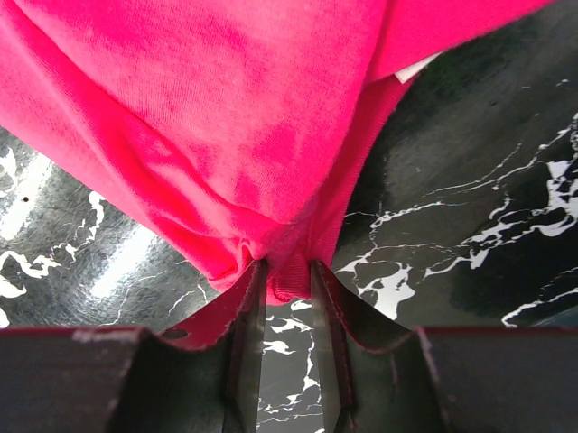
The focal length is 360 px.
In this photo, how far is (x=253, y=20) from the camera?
9.7 centimetres

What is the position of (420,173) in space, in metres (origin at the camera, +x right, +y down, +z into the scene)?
(0.045, -0.017, 0.125)

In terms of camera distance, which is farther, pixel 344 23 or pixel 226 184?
pixel 226 184

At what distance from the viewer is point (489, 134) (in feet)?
0.375

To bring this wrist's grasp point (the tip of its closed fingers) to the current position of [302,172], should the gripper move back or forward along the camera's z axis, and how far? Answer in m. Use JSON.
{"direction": "back", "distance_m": 0.037}

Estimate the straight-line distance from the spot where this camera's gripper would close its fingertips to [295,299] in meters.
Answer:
0.026

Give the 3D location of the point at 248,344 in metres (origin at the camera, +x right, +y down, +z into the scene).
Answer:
(-0.011, 0.032, 0.091)

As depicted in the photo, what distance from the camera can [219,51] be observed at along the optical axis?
0.335ft

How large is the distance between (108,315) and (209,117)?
139 millimetres

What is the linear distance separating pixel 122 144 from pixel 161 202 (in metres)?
0.023

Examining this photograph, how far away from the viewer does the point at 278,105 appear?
0.106 m

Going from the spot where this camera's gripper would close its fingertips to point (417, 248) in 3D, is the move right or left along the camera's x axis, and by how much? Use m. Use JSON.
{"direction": "right", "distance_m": 0.052}

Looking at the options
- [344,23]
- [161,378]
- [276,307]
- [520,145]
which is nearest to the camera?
[161,378]

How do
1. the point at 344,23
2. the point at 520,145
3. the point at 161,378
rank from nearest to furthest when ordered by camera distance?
the point at 161,378
the point at 344,23
the point at 520,145

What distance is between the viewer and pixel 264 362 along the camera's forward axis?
0.197 m

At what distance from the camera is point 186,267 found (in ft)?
0.539

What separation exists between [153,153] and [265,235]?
0.156 feet

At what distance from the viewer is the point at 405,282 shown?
0.501 ft

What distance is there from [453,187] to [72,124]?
0.438ft

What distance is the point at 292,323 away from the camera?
17.6 cm

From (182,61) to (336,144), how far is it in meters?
0.052

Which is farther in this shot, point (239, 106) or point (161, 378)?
point (239, 106)

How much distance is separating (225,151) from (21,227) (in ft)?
0.396

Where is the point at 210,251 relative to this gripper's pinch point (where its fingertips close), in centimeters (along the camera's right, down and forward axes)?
(-3.1, -0.7, -0.6)

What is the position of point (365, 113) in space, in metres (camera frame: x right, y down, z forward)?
(0.023, -0.034, 0.111)

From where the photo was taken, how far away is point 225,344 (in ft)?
0.211
